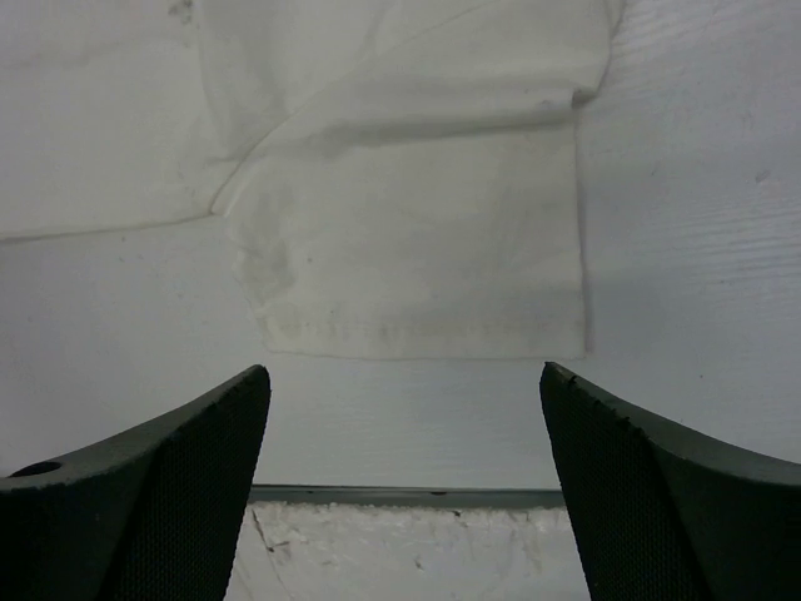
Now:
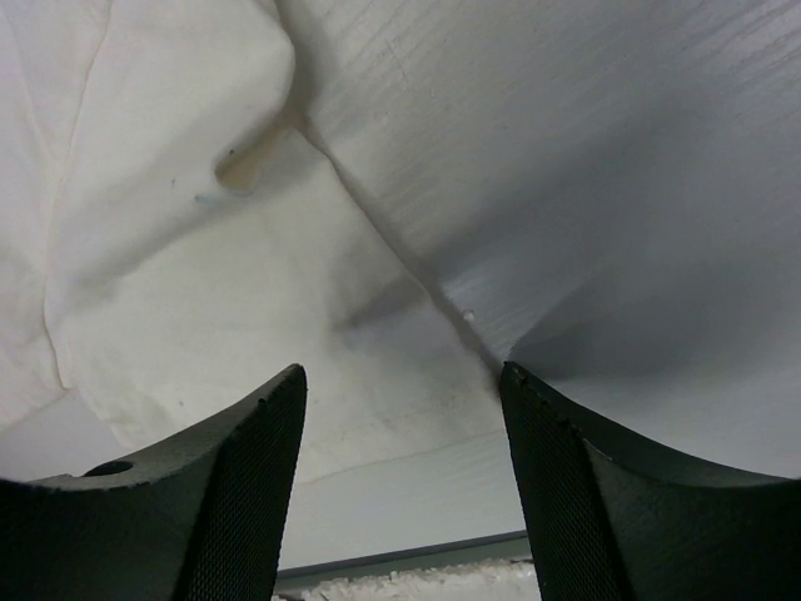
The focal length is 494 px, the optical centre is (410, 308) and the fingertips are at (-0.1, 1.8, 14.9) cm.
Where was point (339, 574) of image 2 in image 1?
[281, 496]
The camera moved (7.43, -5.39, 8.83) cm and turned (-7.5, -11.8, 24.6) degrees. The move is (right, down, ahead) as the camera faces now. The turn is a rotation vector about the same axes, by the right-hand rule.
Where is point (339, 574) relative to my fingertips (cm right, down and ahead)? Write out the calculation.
In image 1: (281, 496)
Lens distortion: small
Without the rotation = (281, 496) rotated by (7.5, 11.8, -24.6) degrees = (457, 438)
Parallax in y = 438 − 574 = -136 px
Pixels from centre = 438 − 308 = 130 px
Depth = (focal length × move down − pixels from centre × move ahead) ÷ parallax = (494 × (-5.39) − 130 × 8.83) ÷ (-136) = (-2662.66 − 1147.9) ÷ (-136) = -3810.56 ÷ (-136) = 28.0 cm
Right of the camera = (x − centre x) × depth ÷ focal length = (339 − 410) × 28.0 ÷ 494 = -4.0 cm
Down from the camera = (y − centre y) × depth ÷ focal length = (574 − 308) × 28.0 ÷ 494 = 15.1 cm
Offset = (right, down, depth) − fingertips = (-4.0, 15.1, 28.0) − (-0.1, 1.8, 14.9) = (-3.9, 13.3, 13.1) cm
If I closed now, would that point be between the fingertips? no
